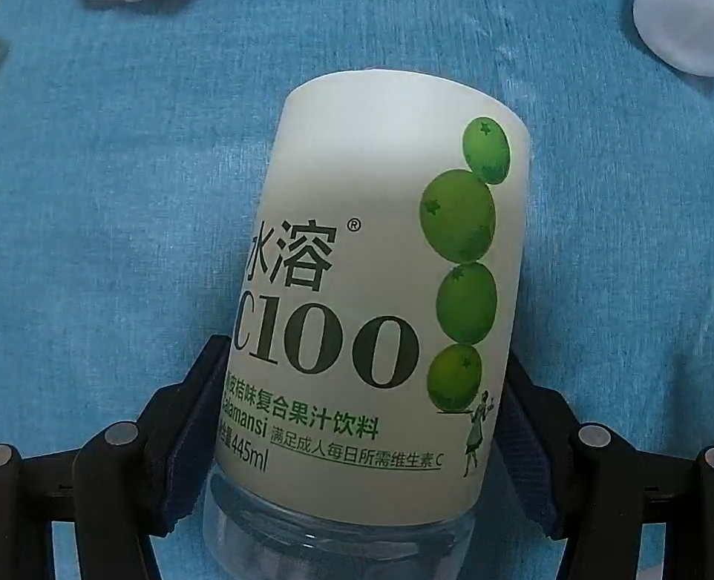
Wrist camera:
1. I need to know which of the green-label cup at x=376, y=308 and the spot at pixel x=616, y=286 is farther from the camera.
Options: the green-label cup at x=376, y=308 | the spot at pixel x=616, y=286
the spot at pixel x=616, y=286
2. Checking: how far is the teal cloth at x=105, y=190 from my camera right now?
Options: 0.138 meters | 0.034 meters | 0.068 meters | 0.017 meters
0.138 meters
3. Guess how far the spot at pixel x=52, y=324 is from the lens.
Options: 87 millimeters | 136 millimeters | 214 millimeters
136 millimeters
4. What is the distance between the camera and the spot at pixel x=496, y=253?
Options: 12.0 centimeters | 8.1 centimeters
8.1 centimeters
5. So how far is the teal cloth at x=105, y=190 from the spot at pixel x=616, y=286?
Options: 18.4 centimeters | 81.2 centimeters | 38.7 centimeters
18.4 centimeters
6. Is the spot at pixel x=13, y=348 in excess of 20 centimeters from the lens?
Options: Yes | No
No
